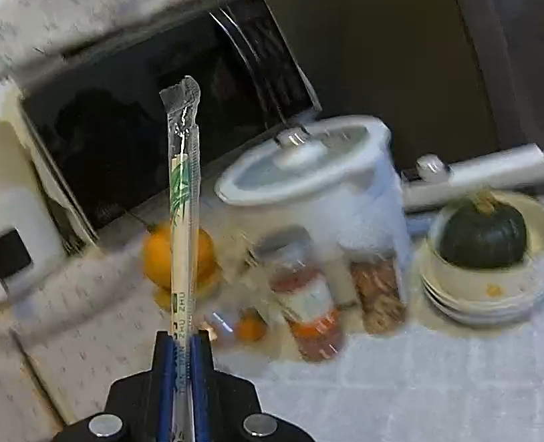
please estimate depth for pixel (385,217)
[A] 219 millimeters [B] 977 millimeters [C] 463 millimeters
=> C
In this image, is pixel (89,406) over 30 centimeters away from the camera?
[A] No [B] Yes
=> B
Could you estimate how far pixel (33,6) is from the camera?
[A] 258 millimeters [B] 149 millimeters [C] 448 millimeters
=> C
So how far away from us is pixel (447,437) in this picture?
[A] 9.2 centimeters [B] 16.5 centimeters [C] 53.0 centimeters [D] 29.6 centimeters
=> D
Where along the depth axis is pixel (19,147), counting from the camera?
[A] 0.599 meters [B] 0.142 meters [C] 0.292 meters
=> A
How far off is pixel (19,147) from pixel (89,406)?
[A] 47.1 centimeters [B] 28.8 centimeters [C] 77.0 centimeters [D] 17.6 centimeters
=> A
